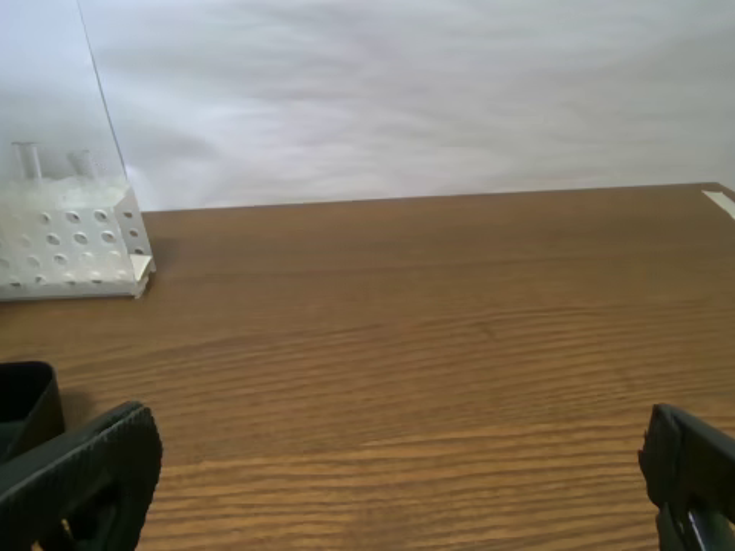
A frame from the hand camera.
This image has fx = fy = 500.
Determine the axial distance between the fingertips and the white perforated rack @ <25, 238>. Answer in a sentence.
In the pointing direction, the distance still to close between the jaws and the white perforated rack @ <25, 238> is 27.1 centimeters.
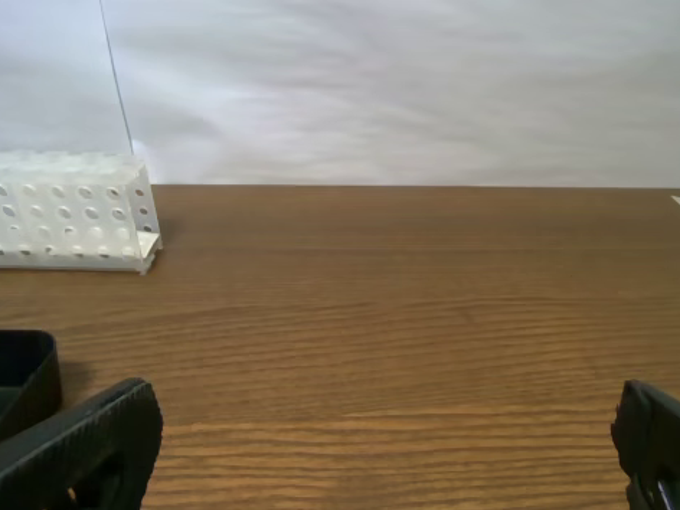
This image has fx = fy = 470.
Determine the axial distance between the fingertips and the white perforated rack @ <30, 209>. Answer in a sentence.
In the pointing direction, the distance still to close between the jaws and the white perforated rack @ <30, 209> is 27.7 centimeters.
